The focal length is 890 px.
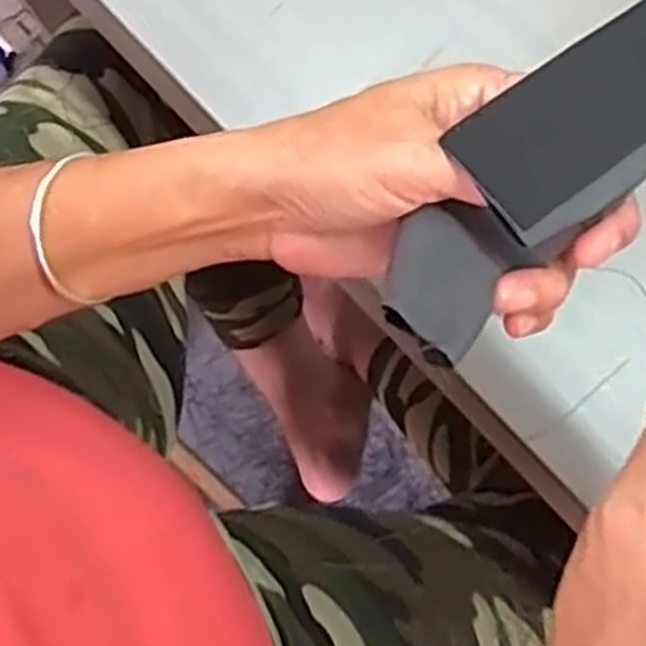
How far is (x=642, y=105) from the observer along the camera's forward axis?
0.870ft

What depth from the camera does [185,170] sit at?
0.993 ft

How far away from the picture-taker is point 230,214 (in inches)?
11.87

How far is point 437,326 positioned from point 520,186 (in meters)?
0.048

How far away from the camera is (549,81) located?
266 millimetres

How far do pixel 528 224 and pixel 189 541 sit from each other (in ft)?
0.717

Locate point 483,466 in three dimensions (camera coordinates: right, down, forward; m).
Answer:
(0.116, 0.099, 0.673)

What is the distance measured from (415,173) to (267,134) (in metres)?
0.057

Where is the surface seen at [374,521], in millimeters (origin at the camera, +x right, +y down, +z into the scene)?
(29, 110, 538)

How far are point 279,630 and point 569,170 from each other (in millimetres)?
295

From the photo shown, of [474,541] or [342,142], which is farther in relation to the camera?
[474,541]

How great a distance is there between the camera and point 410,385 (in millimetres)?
750

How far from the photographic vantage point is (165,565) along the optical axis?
1.232 ft

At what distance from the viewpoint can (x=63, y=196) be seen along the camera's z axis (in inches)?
12.29

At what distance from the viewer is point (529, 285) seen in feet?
0.913

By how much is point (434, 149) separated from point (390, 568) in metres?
0.309

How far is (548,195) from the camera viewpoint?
25.6 cm

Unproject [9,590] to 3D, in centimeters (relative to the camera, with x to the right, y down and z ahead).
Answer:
(-9.5, 7.9, 28.9)

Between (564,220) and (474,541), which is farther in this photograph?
(474,541)

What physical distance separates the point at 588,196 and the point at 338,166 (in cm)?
7.4
